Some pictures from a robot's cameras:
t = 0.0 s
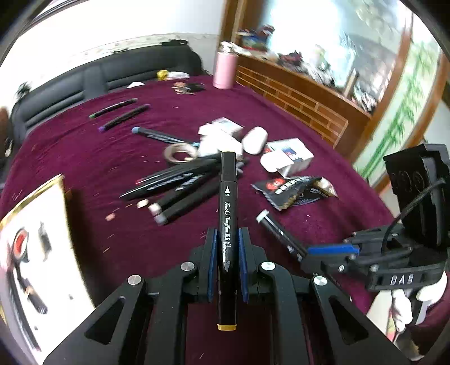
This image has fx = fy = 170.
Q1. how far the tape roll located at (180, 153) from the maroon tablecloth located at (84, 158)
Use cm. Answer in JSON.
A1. {"answer_cm": 20.7}

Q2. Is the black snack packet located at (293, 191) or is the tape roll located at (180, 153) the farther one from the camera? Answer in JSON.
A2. {"answer": "tape roll"}

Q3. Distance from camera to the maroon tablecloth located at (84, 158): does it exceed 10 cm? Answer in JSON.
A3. {"answer": true}

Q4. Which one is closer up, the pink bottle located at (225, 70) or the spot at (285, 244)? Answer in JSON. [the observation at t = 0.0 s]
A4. {"answer": "spot at (285, 244)"}

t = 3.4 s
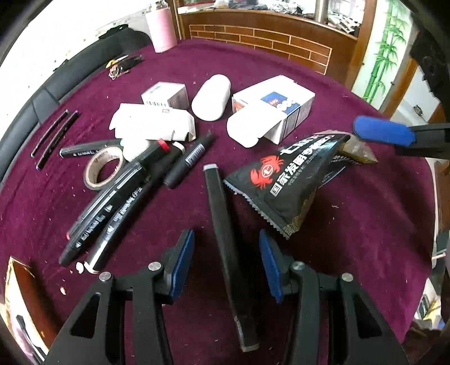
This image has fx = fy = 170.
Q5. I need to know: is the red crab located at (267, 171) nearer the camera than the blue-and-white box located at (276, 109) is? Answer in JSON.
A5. {"answer": true}

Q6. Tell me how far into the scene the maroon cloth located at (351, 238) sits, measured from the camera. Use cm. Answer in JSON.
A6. {"answer_cm": 11.6}

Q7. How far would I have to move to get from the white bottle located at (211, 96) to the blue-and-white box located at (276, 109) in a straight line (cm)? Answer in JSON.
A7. {"answer_cm": 6.8}

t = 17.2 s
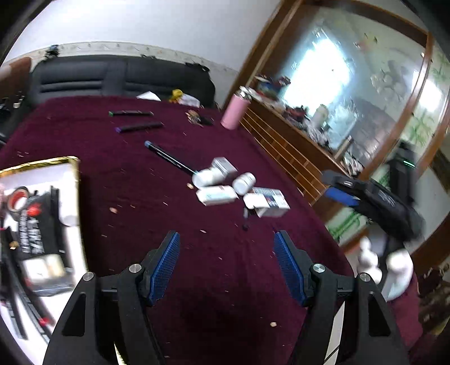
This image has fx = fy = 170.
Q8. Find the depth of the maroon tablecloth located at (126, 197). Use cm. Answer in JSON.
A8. {"answer_cm": 25.7}

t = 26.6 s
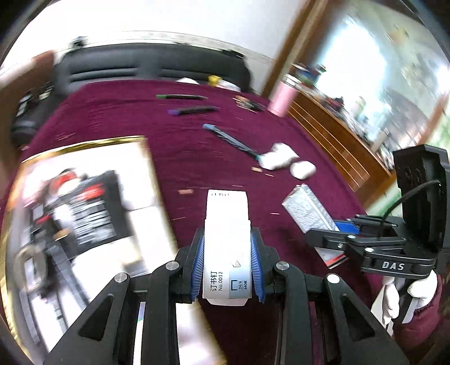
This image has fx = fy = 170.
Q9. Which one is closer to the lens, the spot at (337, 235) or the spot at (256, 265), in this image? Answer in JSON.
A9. {"answer": "spot at (256, 265)"}

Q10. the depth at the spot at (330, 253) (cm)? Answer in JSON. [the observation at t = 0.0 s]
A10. {"answer_cm": 12.8}

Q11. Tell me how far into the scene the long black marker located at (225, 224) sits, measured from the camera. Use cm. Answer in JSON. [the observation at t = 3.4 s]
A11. {"answer_cm": 11.7}

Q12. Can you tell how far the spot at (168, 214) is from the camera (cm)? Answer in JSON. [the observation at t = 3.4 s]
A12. {"answer_cm": 13.6}

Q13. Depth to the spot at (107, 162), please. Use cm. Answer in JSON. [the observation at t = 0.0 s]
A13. {"answer_cm": 26.0}

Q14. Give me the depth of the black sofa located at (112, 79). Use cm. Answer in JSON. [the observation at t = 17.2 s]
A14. {"answer_cm": 91.1}

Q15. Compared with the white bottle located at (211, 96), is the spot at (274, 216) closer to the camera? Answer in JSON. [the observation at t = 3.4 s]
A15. {"answer": true}

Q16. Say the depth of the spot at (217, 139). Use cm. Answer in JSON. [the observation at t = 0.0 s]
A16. {"answer_cm": 27.0}

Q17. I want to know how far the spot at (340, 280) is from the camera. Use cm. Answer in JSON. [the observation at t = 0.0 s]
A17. {"answer_cm": 18.4}

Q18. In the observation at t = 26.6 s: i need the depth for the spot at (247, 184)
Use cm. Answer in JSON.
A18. {"answer_cm": 31.3}

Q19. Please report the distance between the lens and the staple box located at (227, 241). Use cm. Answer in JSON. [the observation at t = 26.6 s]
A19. {"answer_cm": 10.3}

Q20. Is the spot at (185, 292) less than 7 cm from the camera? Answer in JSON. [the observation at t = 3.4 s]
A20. {"answer": false}

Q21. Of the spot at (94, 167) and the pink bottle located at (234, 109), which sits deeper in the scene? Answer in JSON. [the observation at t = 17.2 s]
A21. {"answer": "pink bottle located at (234, 109)"}

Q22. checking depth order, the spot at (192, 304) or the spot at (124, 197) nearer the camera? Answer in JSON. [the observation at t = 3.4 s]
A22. {"answer": "spot at (192, 304)"}

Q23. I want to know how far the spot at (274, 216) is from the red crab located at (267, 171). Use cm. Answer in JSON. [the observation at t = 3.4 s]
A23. {"answer_cm": 3.2}

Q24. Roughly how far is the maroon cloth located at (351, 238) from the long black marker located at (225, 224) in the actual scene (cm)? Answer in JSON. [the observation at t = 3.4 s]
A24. {"answer_cm": 11.1}

